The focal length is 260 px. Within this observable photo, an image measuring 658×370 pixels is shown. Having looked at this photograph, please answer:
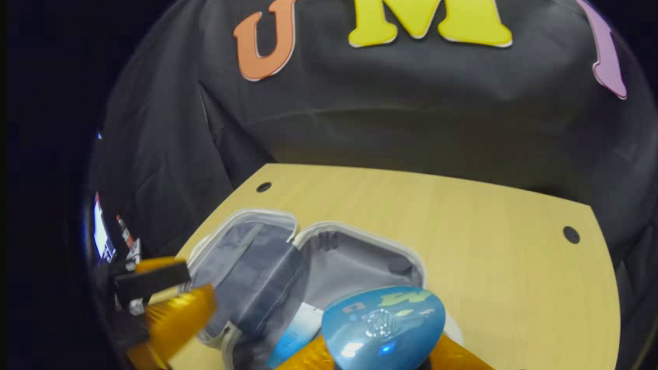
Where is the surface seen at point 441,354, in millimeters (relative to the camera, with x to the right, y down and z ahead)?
(49, 86, 82)

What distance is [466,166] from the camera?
579mm

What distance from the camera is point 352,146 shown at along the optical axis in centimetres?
72.2

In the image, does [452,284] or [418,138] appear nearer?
[452,284]

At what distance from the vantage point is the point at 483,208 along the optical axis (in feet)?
1.49

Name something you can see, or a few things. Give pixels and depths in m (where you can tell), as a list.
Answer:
- table (503, 261): 0.330 m
- open suitcase (318, 238)
- wide blue cap (382, 331): 0.081 m
- tube (297, 331)

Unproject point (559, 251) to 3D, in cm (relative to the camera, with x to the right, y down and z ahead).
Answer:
(41.2, 11.2, 30.5)

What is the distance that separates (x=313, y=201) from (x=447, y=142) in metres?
0.37

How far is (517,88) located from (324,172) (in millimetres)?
550

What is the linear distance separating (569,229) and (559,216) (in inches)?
1.68

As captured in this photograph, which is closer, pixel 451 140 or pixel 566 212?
pixel 566 212

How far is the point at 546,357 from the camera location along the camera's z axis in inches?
6.39

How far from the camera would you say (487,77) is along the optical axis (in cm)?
43.0

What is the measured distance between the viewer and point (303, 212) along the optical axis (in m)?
0.57

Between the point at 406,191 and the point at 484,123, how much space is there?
0.27 meters

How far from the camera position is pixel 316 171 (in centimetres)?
73.8

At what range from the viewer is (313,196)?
62.4 cm
